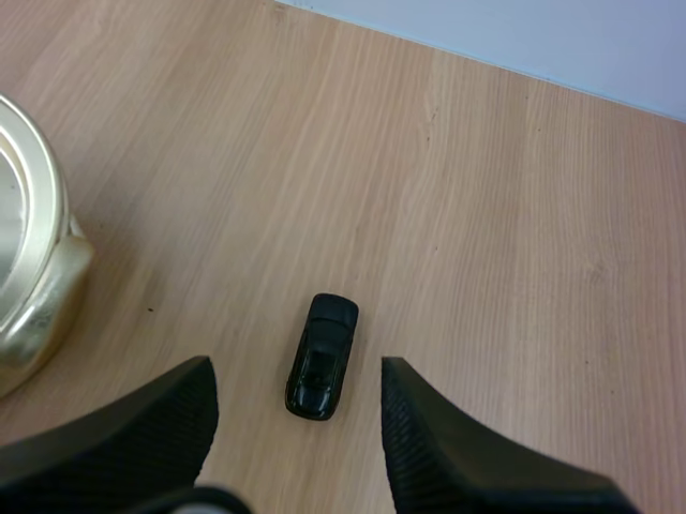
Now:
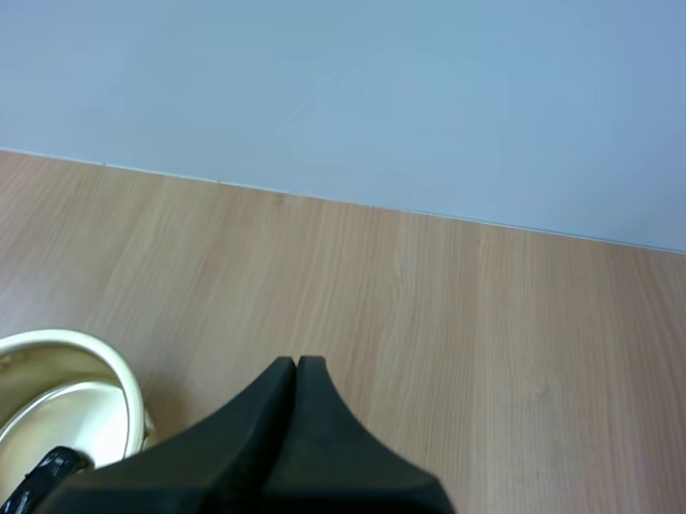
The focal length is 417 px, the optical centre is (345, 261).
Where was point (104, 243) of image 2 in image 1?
[26, 22]
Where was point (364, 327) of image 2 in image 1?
[384, 171]
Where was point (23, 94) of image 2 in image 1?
out of view
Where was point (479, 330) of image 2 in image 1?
[524, 193]
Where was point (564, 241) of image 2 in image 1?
[625, 111]
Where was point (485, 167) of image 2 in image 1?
out of view
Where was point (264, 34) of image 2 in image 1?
out of view
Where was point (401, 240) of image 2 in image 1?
[434, 80]
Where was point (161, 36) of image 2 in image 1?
out of view
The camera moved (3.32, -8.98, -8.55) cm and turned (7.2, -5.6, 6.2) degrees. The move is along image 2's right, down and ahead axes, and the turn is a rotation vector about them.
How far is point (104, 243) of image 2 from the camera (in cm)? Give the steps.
In image 1: (26, 22)
Lens distortion: small
Corrected for the turn = (26, 22) rotated by (-7.2, 5.6, -6.2) degrees = (83, 129)
Shift in y = 129 − 243 = -114 px
Pixels from centre = 129 − 261 = -132 px
Depth = (focal length × move down − pixels from centre × move ahead) / shift = (417 × (-8.98) − (-132) × (-8.55)) / (-114) = (-3744.66 − 1128.6) / (-114) = -4873.26 / (-114) = 42.7 cm
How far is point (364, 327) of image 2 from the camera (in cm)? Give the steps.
In image 1: (384, 171)
Lens distortion: small
Corrected for the turn = (384, 171) rotated by (-7.2, 5.6, -6.2) degrees = (417, 218)
Shift in y = 218 − 327 = -109 px
Pixels from centre = 218 − 261 = -43 px
Depth = (focal length × move down − pixels from centre × move ahead) / shift = (417 × (-8.98) − (-43) × (-8.55)) / (-109) = (-3744.66 − 367.65) / (-109) = -4112.31 / (-109) = 37.7 cm
